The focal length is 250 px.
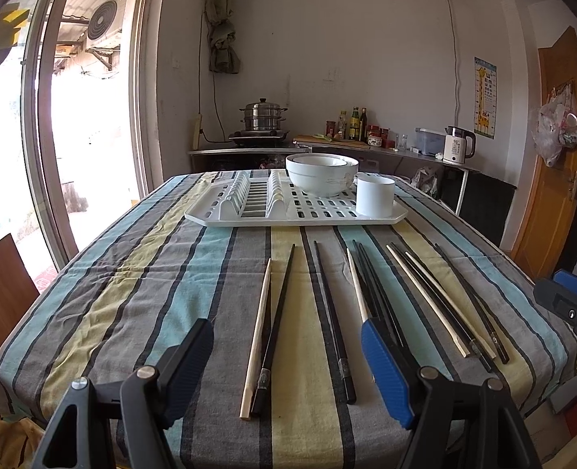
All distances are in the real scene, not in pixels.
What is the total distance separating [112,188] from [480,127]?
3.685 meters

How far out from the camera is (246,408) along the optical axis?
0.401ft

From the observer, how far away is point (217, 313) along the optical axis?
20.2 cm

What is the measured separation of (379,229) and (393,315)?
0.190 metres

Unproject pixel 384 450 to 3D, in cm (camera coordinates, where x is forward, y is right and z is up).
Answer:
(9.6, 5.7, -12.3)

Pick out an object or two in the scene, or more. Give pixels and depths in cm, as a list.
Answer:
- striped tablecloth (127, 302): 20.5 cm
- white cup (375, 196): 36.5 cm
- white drying rack (298, 212): 40.4 cm

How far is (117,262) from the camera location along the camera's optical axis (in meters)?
0.268

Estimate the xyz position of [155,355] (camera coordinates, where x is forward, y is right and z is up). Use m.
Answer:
(0.153, -0.101, -0.089)

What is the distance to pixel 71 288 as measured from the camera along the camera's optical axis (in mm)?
212

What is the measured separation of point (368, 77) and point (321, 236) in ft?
5.138

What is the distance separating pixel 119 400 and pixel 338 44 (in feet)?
6.200

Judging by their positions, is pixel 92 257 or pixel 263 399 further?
pixel 92 257

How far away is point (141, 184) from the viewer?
1109mm

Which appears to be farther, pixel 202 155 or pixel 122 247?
pixel 202 155

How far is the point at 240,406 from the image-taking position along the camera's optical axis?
125 mm

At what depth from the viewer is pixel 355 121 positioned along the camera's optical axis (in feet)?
4.864

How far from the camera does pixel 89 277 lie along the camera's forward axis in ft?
0.764
